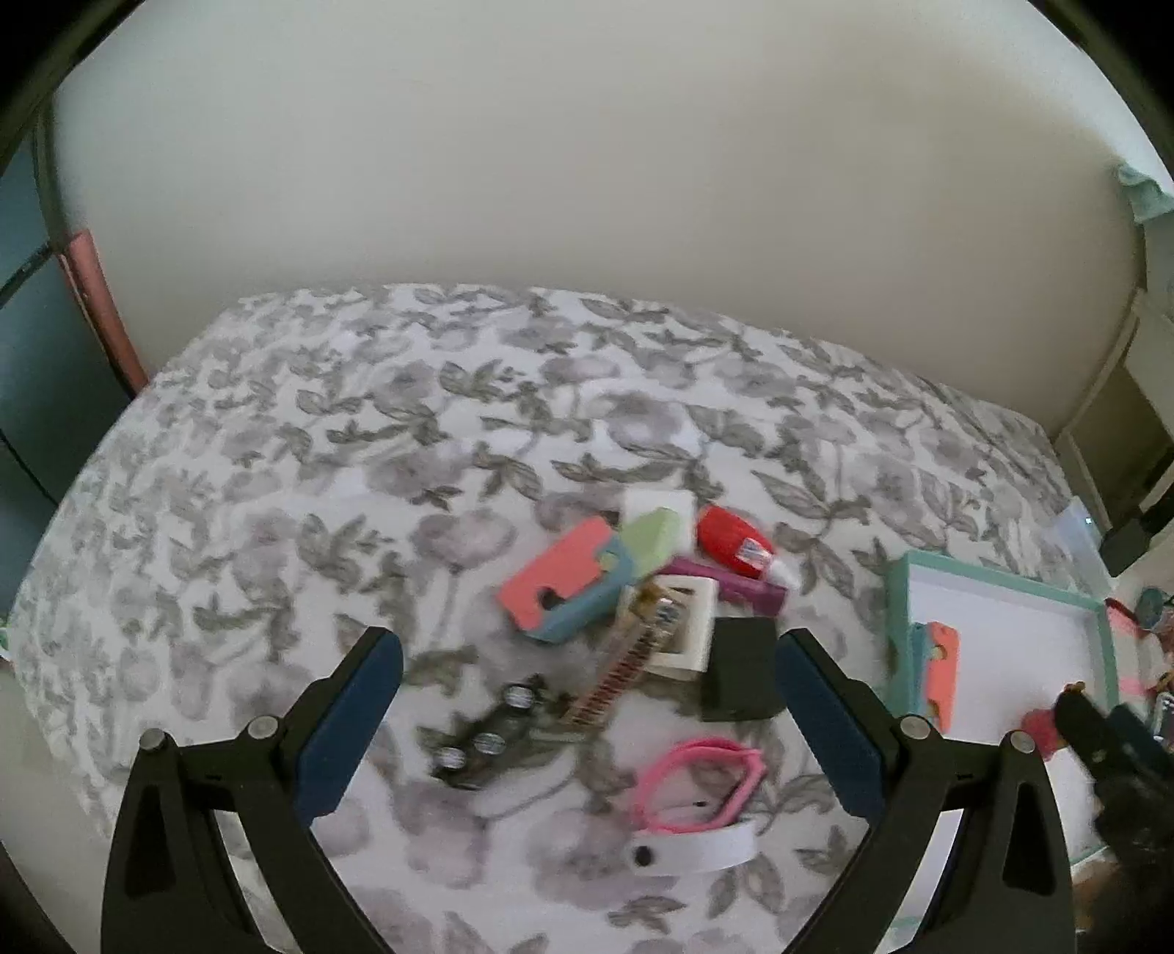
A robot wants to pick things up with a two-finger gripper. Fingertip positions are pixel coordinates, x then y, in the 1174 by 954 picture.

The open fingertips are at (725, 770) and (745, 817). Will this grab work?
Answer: No

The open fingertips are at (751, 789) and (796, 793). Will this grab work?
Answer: No

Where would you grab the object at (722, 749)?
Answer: [[613, 859], [761, 747]]

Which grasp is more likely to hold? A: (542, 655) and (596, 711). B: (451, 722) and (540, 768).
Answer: B

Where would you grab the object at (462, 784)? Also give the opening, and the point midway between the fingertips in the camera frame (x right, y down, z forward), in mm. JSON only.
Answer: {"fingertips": [[472, 708], [537, 771]], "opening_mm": 47, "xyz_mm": [-41, 116, 200]}

